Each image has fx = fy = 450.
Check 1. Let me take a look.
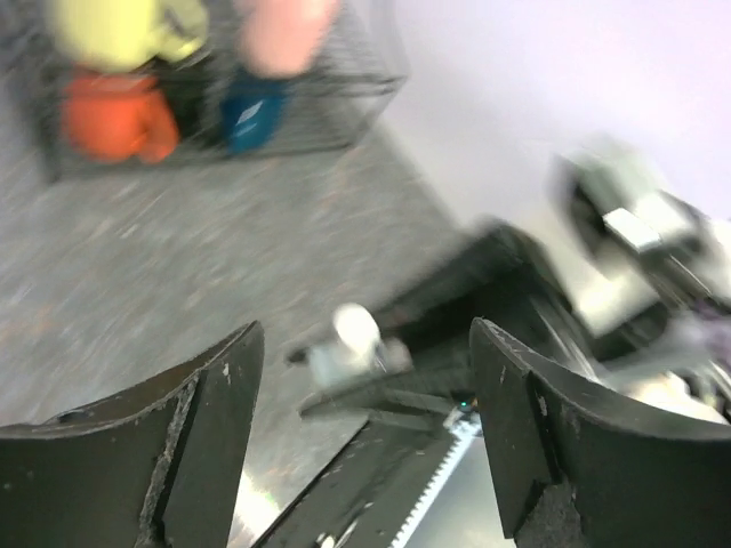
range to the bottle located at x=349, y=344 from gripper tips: 3.9 cm
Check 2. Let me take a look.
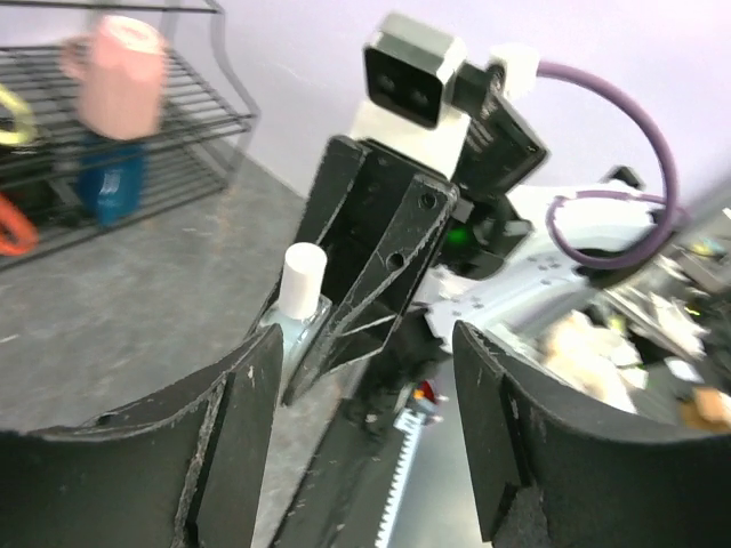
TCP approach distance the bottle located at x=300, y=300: 2.5 cm
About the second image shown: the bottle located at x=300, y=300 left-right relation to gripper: left
